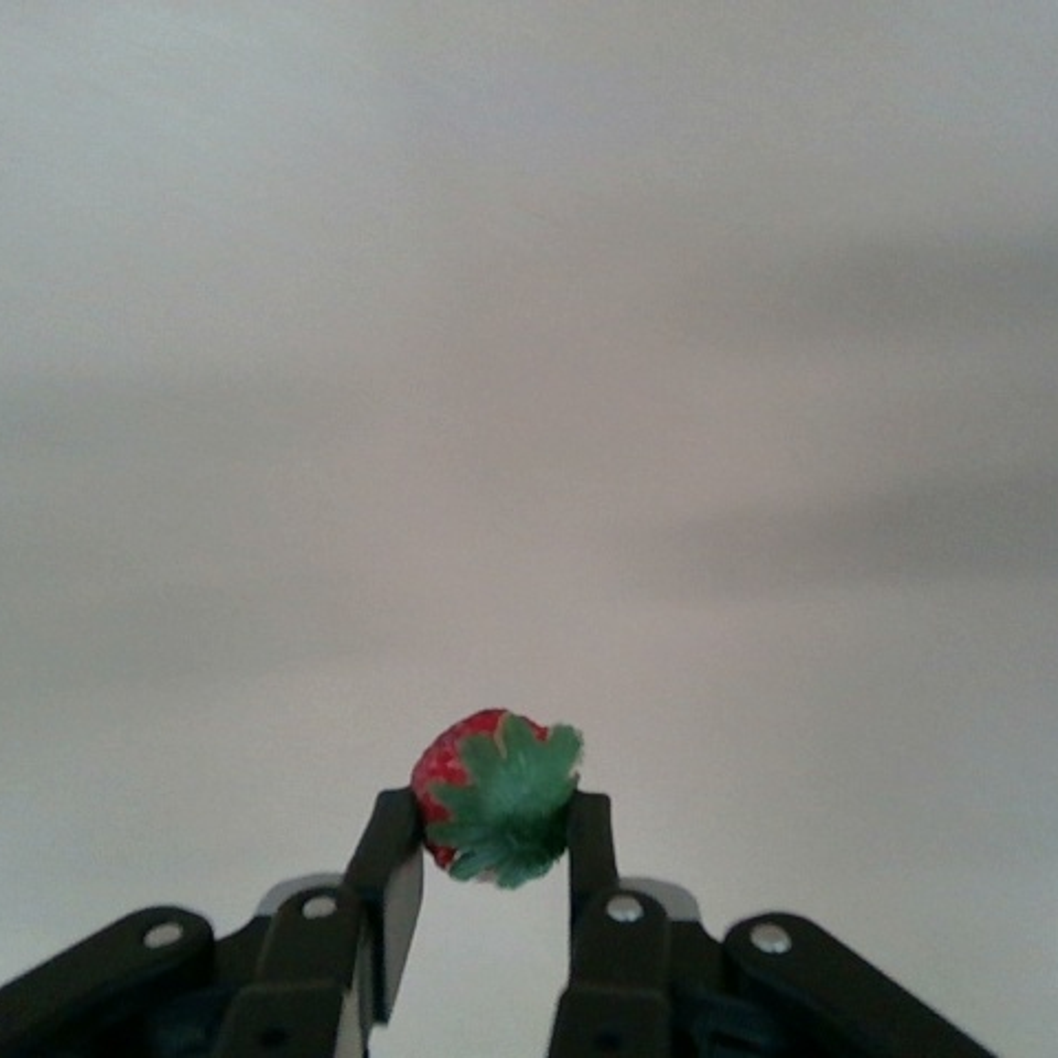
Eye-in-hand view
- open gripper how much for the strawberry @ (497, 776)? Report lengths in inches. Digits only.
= 1.1
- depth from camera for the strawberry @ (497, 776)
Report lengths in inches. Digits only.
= 5.9
